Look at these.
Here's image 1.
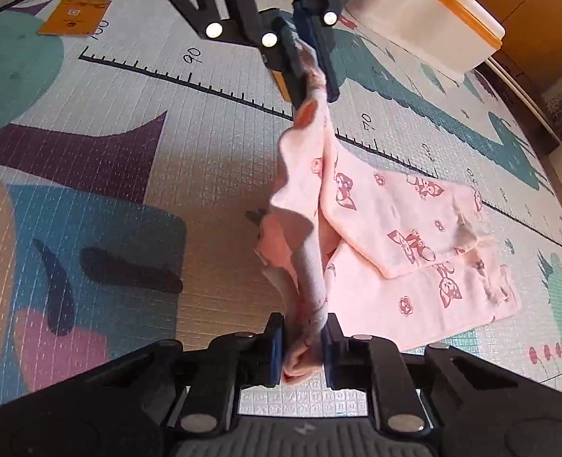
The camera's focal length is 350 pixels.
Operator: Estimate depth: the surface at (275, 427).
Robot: Approximately 5.4 centimetres.
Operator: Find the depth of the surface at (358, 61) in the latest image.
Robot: Approximately 47.8 centimetres.
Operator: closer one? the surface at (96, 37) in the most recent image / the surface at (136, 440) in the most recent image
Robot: The surface at (136, 440) in the most recent image.
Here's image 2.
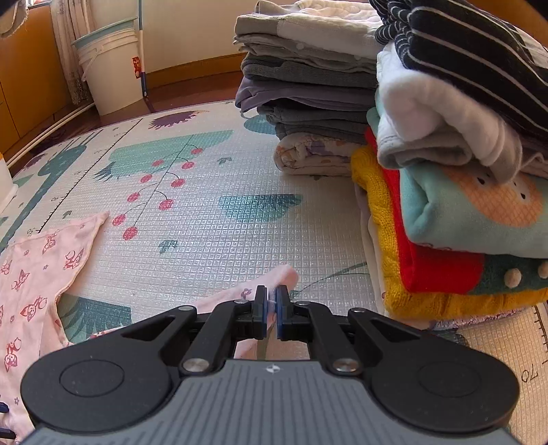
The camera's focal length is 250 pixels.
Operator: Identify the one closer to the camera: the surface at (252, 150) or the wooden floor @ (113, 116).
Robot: The surface at (252, 150).
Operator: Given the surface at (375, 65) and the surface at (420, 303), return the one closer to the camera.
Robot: The surface at (420, 303).
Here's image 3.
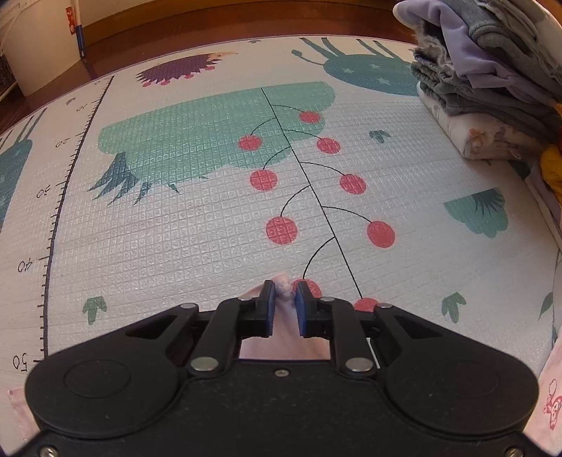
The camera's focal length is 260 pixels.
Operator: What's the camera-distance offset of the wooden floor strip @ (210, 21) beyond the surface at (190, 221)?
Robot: Approximately 41.3 centimetres.
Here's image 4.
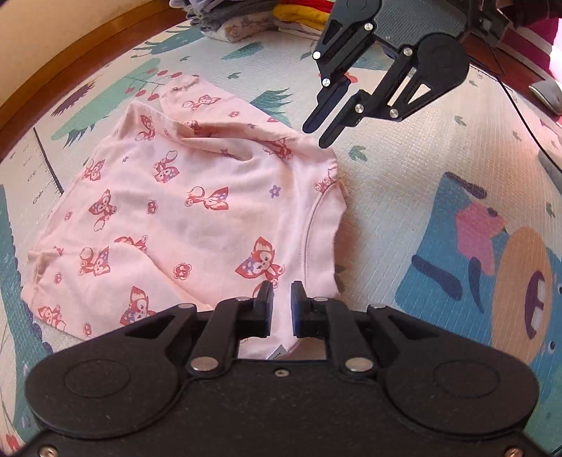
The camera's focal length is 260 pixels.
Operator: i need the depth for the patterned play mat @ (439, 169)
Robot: Approximately 26.1 centimetres.
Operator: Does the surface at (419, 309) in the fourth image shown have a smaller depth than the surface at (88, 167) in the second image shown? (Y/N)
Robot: Y.
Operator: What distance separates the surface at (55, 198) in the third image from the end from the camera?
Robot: Approximately 42.3 centimetres.
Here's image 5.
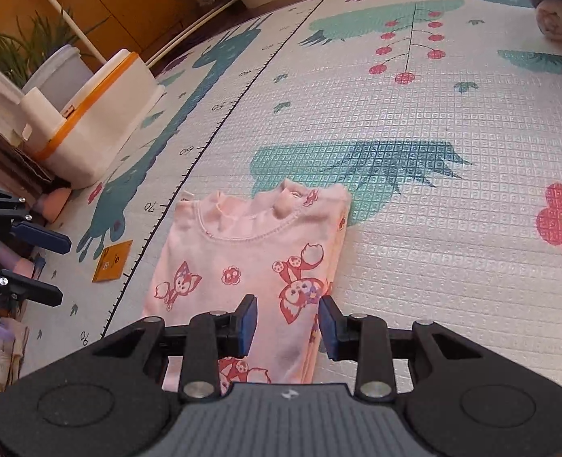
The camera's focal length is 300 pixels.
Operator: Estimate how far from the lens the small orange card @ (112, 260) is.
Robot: Approximately 37.3 centimetres.
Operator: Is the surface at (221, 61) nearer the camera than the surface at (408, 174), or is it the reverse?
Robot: The surface at (408, 174).
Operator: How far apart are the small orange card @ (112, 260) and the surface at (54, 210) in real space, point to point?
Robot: Approximately 54.7 centimetres.
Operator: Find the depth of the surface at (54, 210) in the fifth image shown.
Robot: Approximately 69.7 centimetres.
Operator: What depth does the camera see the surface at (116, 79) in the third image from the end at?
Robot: Approximately 37.2 centimetres.
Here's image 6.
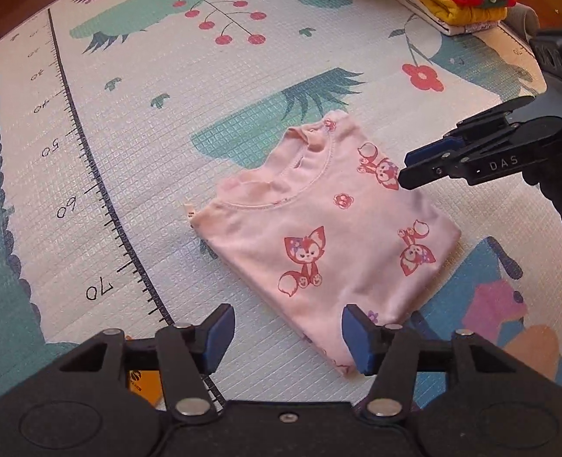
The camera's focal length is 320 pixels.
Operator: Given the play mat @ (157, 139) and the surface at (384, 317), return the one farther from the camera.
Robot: The play mat @ (157, 139).
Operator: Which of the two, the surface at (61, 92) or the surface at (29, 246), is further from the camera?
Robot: The surface at (61, 92).
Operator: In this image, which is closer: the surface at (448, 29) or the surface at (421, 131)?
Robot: The surface at (421, 131).
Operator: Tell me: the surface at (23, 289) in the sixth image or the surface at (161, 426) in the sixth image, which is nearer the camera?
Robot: The surface at (161, 426) in the sixth image.
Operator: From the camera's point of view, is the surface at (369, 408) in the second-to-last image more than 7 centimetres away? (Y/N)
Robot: N.
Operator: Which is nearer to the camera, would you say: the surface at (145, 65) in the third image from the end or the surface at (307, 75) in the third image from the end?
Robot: The surface at (307, 75) in the third image from the end.
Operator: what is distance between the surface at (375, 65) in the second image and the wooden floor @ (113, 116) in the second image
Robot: Approximately 110.5 centimetres.
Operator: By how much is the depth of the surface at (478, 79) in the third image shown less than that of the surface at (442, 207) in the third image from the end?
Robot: 7.5 centimetres.
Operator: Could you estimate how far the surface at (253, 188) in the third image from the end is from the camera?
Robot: Approximately 24.2 centimetres.
